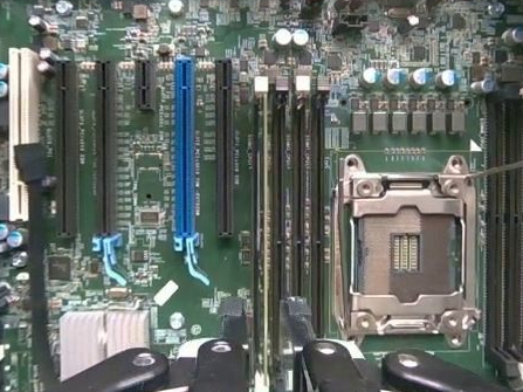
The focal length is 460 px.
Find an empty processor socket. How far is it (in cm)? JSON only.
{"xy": [403, 254], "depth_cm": 24.3}
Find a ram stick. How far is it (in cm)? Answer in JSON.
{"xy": [265, 225], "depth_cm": 23.8}
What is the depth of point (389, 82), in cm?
23.8
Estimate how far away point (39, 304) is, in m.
0.24
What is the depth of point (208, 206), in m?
0.24
